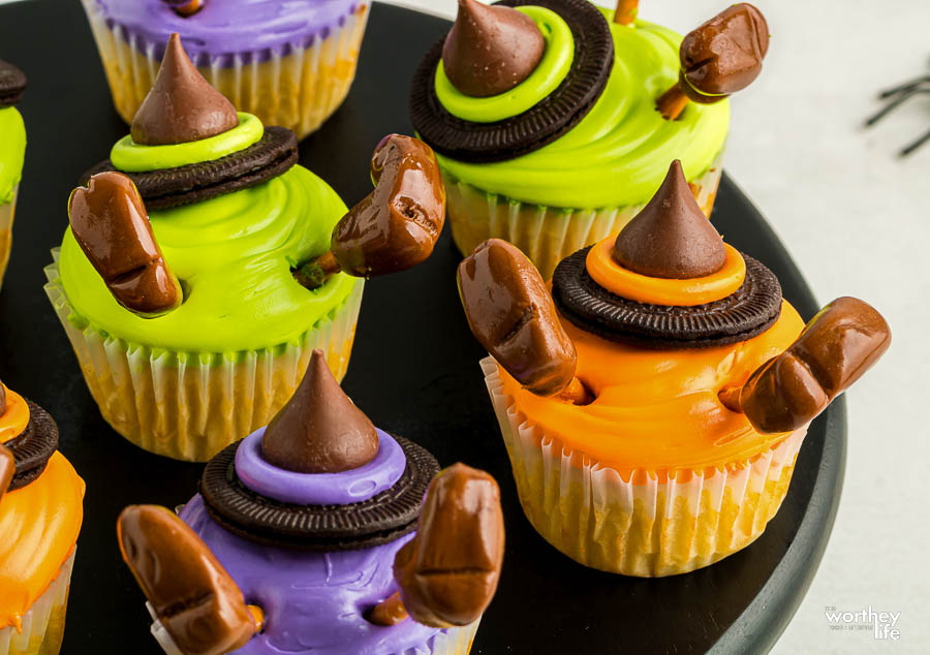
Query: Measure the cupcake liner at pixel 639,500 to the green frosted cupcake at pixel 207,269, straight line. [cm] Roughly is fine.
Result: 10cm
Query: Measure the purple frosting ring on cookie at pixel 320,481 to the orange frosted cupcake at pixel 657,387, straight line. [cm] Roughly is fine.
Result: 8cm
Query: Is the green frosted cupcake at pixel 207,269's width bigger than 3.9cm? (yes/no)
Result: yes
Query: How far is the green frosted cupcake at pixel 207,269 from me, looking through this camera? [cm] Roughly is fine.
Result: 42cm
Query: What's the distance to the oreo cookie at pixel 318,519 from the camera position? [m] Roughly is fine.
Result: 0.35m
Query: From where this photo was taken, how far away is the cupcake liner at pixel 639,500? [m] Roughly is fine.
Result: 0.40m
